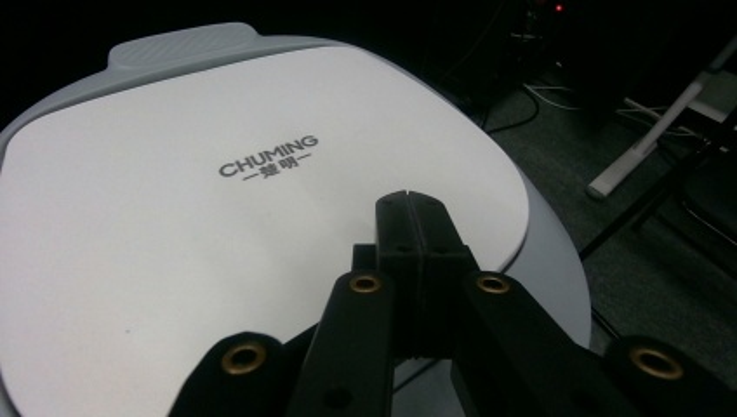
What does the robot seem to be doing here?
It seems to be reaching over a bin-like container with a white lid, perhaps to open it.

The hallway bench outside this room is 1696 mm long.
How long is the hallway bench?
1696 mm

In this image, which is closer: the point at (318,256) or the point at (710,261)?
The point at (318,256).

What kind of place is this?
It looks like a dim indoor room with a dark grey, carpet-like floor and some cables lying around.

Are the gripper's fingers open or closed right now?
The gripper is closed, with its fingertips pressed together.

